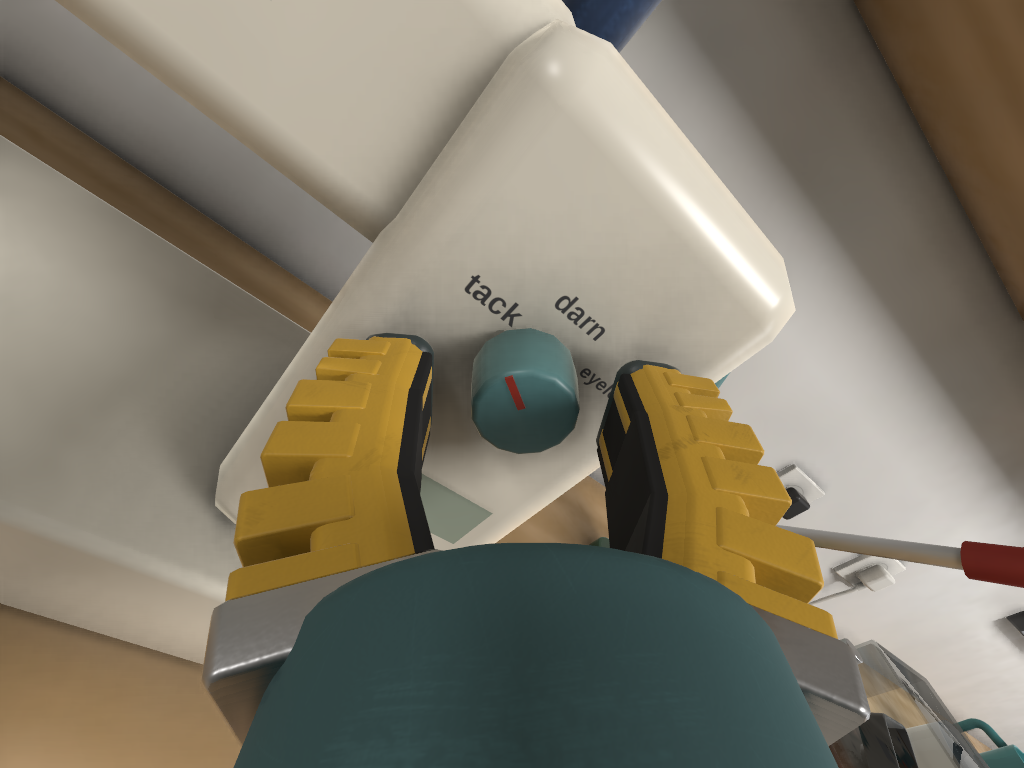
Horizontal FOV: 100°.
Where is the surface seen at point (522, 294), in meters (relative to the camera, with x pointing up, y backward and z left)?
(0.025, -0.120, -0.003)

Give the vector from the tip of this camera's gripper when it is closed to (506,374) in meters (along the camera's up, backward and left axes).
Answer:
(0.011, 0.008, 0.004)

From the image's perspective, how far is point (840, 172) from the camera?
0.397m

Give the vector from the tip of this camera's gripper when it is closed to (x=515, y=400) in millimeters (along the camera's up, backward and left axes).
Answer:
(5, 5, 2)

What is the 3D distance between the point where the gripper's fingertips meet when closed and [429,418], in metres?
0.026

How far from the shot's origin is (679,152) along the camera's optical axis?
0.105 meters

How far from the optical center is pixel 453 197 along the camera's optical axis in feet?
0.359

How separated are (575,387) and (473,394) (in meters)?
0.028

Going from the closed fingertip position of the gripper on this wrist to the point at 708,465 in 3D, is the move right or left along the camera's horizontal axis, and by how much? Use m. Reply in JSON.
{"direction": "right", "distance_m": 0.036}

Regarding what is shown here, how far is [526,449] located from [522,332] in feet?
0.109

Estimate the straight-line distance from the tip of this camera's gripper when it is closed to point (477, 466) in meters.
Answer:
0.047

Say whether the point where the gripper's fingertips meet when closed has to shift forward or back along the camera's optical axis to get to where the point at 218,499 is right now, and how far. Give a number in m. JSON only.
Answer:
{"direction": "forward", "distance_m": 0.057}

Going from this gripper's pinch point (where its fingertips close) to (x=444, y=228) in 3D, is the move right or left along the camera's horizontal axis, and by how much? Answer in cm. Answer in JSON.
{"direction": "left", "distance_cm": 2.0}

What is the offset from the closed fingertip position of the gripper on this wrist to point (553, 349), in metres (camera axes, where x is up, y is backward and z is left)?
(0.018, -0.002, -0.009)

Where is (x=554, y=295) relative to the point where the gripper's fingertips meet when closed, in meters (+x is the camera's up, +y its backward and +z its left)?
(0.033, -0.002, -0.009)

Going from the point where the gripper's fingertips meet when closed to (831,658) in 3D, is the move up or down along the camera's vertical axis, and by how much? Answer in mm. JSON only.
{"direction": "down", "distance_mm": 26}

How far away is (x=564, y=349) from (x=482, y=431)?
0.110ft

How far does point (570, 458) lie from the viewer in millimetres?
155

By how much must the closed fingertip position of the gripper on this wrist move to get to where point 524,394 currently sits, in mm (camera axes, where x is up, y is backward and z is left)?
(6, 6, -1)

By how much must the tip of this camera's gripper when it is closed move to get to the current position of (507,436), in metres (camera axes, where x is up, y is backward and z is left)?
(-0.006, -0.003, 0.004)
